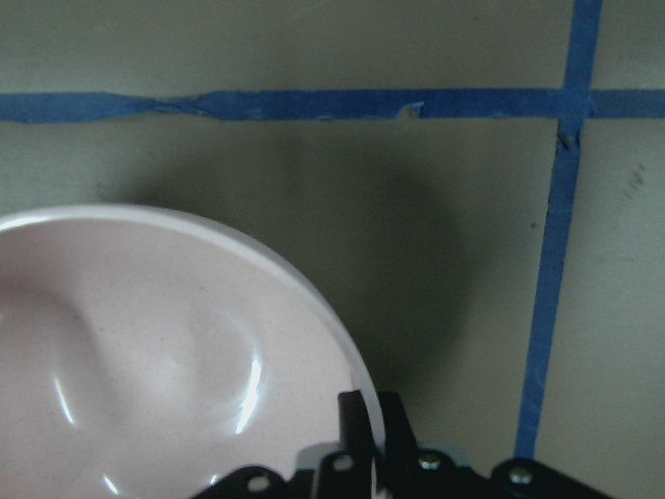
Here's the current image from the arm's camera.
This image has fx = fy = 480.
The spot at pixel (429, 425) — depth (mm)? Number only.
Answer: 210
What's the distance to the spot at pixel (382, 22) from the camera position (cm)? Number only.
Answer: 15.7
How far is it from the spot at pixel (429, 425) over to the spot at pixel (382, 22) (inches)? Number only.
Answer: 6.4
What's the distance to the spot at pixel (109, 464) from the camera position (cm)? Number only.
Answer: 18.7
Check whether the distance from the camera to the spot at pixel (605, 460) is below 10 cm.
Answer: No.
